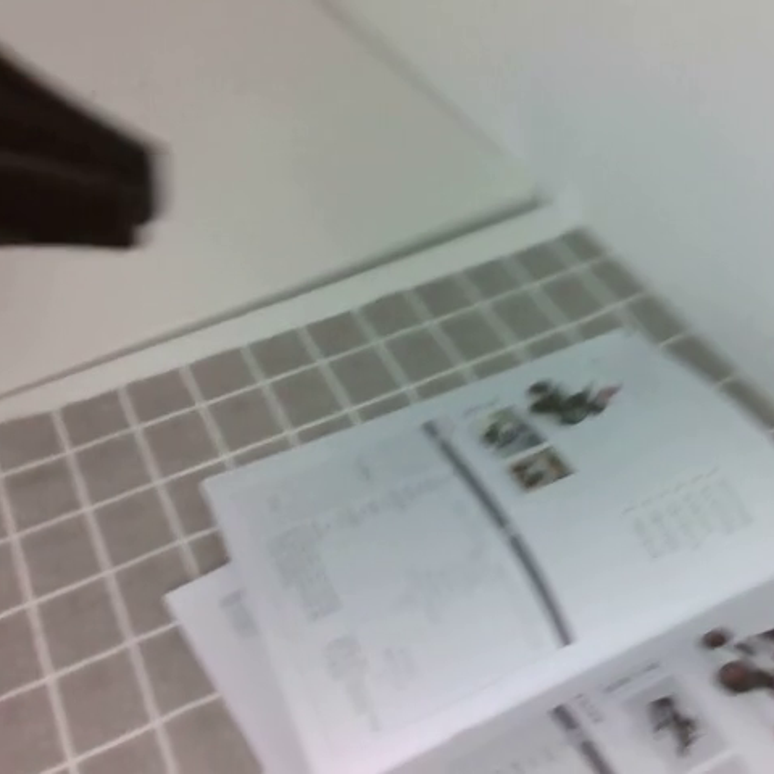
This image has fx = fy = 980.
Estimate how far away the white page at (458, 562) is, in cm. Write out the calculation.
Physical span ≈ 27.6 cm
Edges: (265, 636), (771, 443)
Apparent span = √((771 − 265)² + (636 − 443)²) = 542 px
Depth = focal length × physical span / apparent span = 980 × 27.6 / 542 = 49.9 cm
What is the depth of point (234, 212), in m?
0.717
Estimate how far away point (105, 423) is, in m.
0.581
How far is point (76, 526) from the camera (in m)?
0.527
